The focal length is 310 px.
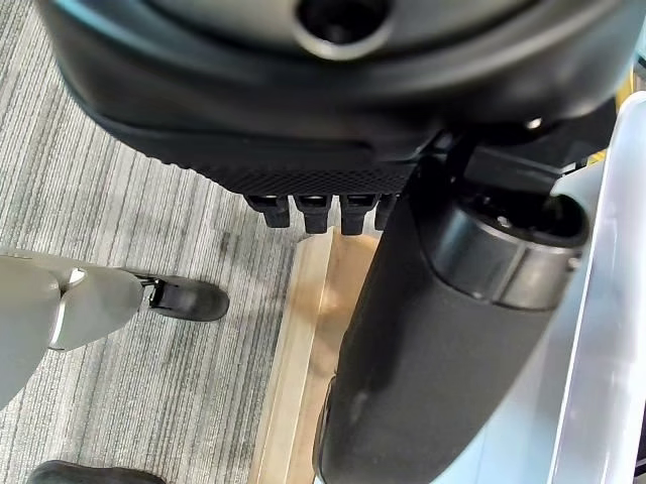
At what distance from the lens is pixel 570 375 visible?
0.541ft

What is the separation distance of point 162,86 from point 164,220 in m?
0.534

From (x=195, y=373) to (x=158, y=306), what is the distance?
0.425ft

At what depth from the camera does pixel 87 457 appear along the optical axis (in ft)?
1.533

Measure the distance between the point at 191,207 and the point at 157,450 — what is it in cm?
39.5

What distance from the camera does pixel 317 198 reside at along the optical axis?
0.426ft

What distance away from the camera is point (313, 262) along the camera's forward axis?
484mm

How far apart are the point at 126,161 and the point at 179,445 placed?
1.537ft

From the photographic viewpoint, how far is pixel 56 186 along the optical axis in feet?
1.556

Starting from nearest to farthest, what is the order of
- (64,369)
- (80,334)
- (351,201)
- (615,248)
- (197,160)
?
1. (197,160)
2. (351,201)
3. (615,248)
4. (80,334)
5. (64,369)

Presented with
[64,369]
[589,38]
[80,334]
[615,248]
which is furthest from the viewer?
[64,369]

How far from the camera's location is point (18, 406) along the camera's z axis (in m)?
0.446

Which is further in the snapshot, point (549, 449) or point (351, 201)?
point (549, 449)

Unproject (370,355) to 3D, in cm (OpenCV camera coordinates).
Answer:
(0.7, 2.3, 7.2)

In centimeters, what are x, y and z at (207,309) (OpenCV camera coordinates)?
(-21.6, 8.6, 50.4)

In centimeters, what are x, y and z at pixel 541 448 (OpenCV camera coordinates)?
(10.9, 10.4, 16.8)

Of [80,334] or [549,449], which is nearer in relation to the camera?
[549,449]

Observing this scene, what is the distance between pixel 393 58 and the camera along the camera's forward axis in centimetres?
4.4

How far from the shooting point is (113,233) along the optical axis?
49.0 cm

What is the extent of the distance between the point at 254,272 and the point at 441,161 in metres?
0.520

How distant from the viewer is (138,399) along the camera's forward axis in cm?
48.8

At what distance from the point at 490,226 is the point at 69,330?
0.302 meters

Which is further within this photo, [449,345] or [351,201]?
[351,201]
